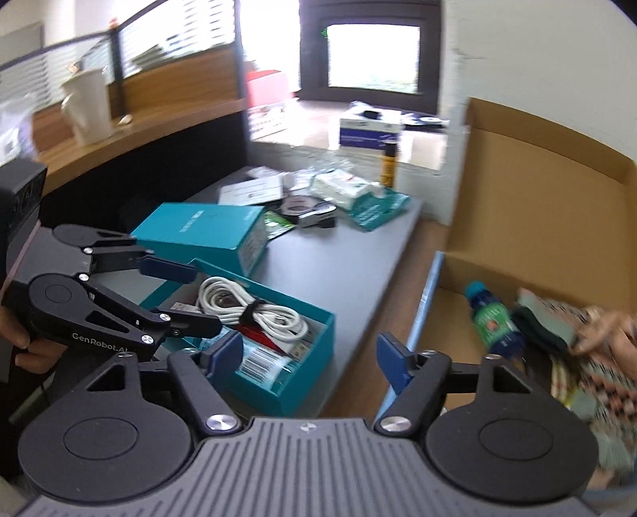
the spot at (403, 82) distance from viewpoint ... 45.0 in.
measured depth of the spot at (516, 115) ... 12.5 in.
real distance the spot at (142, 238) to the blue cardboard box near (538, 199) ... 20.1 in.
